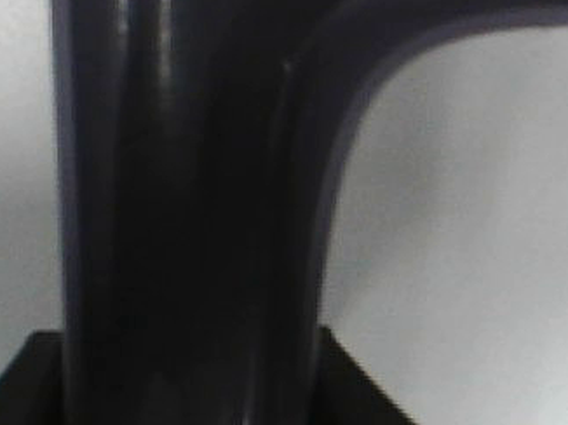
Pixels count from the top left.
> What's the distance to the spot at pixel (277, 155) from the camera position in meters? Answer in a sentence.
The spot at pixel (277, 155) sits 0.120 meters from the camera.
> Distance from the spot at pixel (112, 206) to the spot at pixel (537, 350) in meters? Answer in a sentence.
Going straight from the spot at pixel (537, 350) to the spot at pixel (112, 206) covers 0.075 meters.
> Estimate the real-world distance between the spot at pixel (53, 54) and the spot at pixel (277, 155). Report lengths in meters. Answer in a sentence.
The spot at pixel (53, 54) and the spot at pixel (277, 155) are 0.034 meters apart.
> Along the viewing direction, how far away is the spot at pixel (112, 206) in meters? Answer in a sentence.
Measured from the camera, the spot at pixel (112, 206) is 0.119 meters away.
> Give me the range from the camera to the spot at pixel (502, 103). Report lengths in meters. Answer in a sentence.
The camera is separated from the spot at pixel (502, 103) by 0.129 meters.
